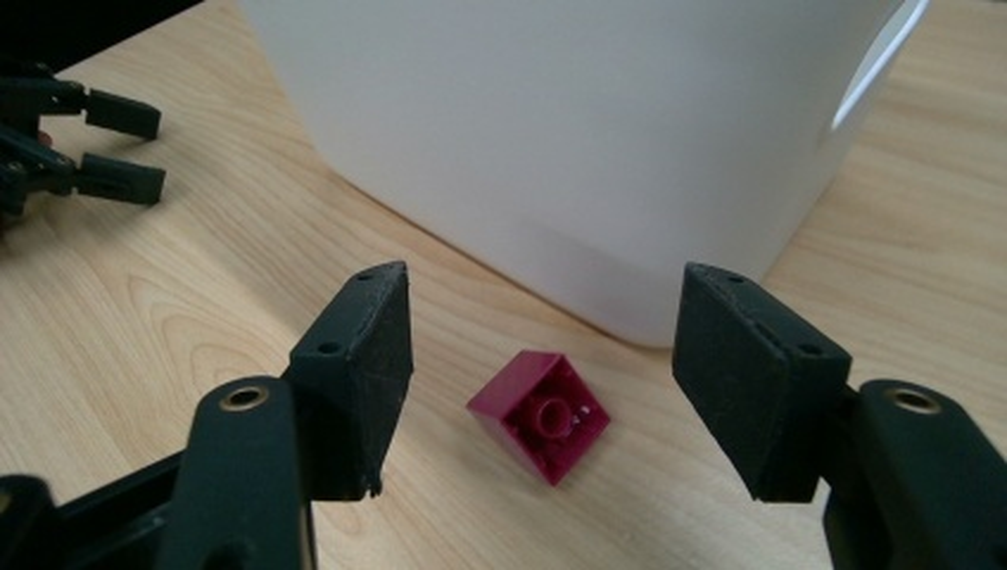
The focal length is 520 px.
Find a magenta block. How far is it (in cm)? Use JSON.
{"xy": [535, 409], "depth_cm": 17.1}
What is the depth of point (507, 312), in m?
0.226
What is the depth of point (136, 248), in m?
0.292
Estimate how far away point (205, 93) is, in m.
0.398
